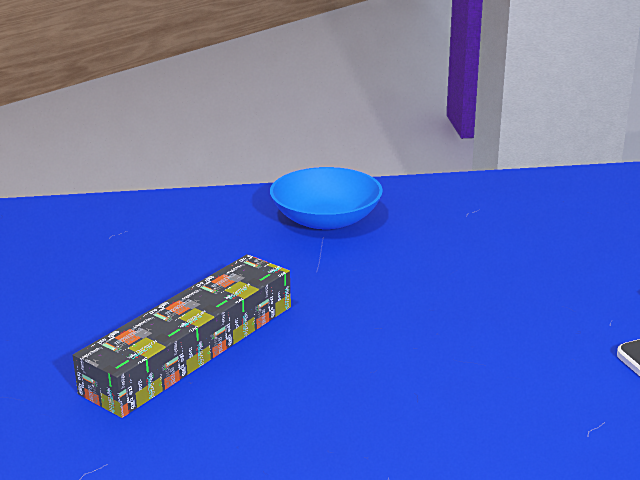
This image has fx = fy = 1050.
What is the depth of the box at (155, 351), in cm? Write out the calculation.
True size ≈ 19.3 cm
Edge pixels: (80, 395), (289, 274)
Size in the image = √((289 - 80)² + (395 - 274)²) = 241 px
Distance from the camera = focal length · true size / size in the image = 1050 · 19.3 / 241 = 84.1 cm
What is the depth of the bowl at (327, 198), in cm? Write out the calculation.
True size ≈ 10.2 cm
Edge pixels: (272, 198), (379, 198)
Size in the image = 379 - 272 = 107 px
Distance from the camera = focal length · true size / size in the image = 1050 · 10.2 / 107 = 100.1 cm
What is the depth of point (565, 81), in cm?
212.9
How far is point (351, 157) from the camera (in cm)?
322.6
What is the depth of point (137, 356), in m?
0.740
